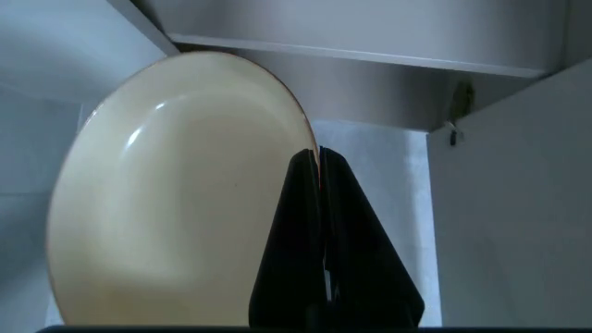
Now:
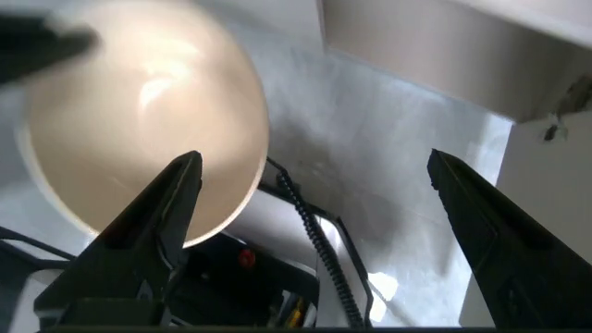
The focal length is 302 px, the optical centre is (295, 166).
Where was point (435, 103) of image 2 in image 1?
[356, 132]
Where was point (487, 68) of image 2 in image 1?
[386, 93]
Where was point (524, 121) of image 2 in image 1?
[434, 130]
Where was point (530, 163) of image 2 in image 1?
[448, 170]
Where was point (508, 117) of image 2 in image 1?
[421, 129]
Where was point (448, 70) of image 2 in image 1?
[352, 103]
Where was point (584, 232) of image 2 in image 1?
[503, 229]
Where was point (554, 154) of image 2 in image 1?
[461, 158]
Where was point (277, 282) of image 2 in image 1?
out of view
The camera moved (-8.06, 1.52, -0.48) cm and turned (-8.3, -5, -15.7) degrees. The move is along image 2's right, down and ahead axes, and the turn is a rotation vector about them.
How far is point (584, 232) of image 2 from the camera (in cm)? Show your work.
Match in image 1: (503, 229)
Lens distortion: small
Corrected for the turn = (503, 229) rotated by (8.3, 5, 15.7) degrees = (516, 246)
Parallax in x = 516 - 584 = -68 px
Pixels from centre = 516 - 295 = 221 px
Depth = (focal length * move right - pixels from centre * move ahead) / parallax = (302 * (-8.06) - 221 * (-0.48)) / (-68) = (-2434.12 - (-106.08)) / (-68) = -2328.04 / (-68) = 34.2 cm
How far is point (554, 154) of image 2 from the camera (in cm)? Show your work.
Match in image 1: (461, 158)
Lens distortion: small
Corrected for the turn = (461, 158) rotated by (8.3, 5, 15.7) degrees = (499, 165)
Parallax in x = 499 - 554 = -55 px
Pixels from centre = 499 - 295 = 204 px
Depth = (focal length * move right - pixels from centre * move ahead) / parallax = (302 * (-8.06) - 204 * (-0.48)) / (-55) = (-2434.12 - (-97.92)) / (-55) = -2336.2 / (-55) = 42.5 cm
